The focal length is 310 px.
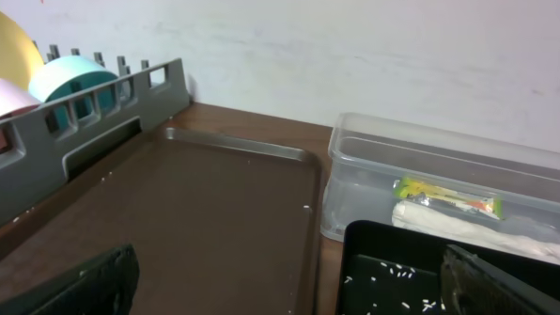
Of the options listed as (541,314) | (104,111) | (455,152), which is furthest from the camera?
(104,111)

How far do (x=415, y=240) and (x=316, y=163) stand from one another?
0.680 feet

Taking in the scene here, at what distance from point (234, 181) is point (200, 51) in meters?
0.33

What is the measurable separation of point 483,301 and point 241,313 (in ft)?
0.74

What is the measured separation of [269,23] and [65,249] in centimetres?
47.1

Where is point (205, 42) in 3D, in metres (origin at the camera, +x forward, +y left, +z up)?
(0.610, 0.149, 0.229)

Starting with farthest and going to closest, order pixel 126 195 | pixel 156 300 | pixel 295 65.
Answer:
pixel 295 65
pixel 126 195
pixel 156 300

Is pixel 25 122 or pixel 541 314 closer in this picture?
pixel 541 314

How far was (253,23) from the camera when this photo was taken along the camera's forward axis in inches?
22.51

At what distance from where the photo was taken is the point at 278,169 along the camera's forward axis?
0.46 meters

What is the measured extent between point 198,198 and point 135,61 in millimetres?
437

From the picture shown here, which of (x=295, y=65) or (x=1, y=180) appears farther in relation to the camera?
(x=295, y=65)

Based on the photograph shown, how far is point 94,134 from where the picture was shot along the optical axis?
42.3cm

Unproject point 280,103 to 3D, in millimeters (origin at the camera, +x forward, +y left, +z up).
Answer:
(629, -1, 110)

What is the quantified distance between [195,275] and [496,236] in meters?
0.32

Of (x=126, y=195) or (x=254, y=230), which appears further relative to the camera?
(x=126, y=195)

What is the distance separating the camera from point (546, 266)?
0.28 meters

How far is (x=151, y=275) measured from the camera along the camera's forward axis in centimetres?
28.2

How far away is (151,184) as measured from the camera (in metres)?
0.40

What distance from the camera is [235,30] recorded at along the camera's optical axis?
0.59 m

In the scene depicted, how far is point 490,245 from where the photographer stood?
0.32 m

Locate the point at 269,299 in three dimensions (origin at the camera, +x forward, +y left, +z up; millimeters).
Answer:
(271, 10, -127)

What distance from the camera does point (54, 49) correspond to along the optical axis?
2.030 ft
